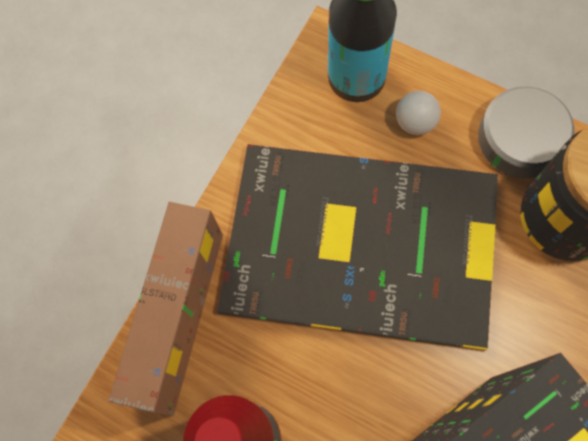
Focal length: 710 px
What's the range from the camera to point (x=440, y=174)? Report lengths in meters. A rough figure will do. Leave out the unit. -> 0.68
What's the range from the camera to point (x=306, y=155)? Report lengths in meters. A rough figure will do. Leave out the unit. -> 0.69
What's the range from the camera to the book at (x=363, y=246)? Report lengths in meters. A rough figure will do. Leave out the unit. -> 0.66
